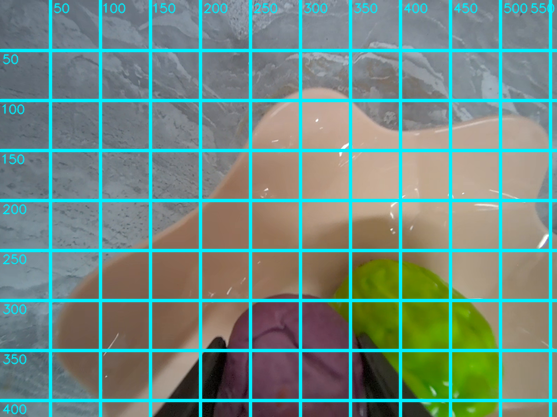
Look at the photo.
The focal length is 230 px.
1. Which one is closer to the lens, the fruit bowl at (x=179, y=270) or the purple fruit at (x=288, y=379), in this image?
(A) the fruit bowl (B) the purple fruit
(B) the purple fruit
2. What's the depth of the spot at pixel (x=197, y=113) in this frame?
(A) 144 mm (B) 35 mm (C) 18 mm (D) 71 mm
(A) 144 mm
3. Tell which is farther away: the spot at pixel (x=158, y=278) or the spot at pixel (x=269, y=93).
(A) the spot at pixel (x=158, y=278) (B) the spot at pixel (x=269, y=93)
(B) the spot at pixel (x=269, y=93)
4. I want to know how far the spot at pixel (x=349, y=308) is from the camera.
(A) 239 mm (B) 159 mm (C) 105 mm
(C) 105 mm
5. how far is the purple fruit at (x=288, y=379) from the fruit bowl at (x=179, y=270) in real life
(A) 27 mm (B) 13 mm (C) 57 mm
(C) 57 mm
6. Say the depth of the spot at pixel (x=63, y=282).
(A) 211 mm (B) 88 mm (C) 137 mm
(C) 137 mm
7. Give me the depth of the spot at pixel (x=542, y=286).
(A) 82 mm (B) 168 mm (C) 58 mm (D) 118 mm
(D) 118 mm
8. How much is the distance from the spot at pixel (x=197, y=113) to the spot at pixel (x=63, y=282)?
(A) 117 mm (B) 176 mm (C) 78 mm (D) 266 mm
(A) 117 mm
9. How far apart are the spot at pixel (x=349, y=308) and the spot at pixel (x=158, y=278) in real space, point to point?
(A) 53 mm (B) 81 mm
(B) 81 mm
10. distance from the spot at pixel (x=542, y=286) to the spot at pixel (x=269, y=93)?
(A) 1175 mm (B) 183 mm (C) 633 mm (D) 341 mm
(B) 183 mm
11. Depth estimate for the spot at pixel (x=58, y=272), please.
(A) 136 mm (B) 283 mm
(A) 136 mm
